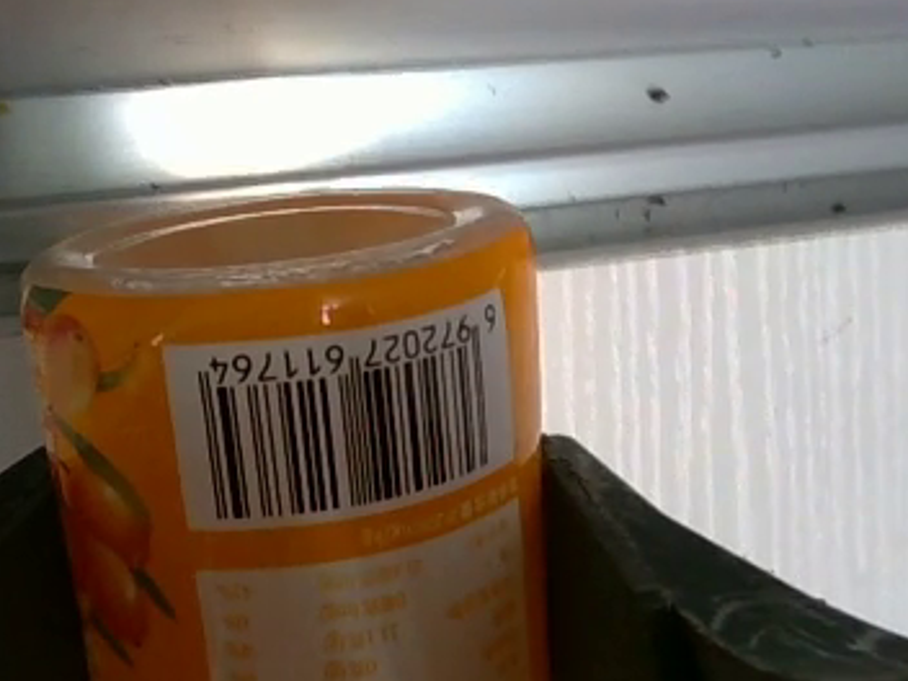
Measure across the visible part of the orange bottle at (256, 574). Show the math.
Actual size: about 5.3 cm
Opposite edges: (75, 580), (539, 567)
Size in pixels = sqrt((539 - 75)^2 + (580 - 567)^2) = 464 px
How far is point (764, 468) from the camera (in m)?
0.193
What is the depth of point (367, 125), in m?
0.172
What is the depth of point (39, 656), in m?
0.109
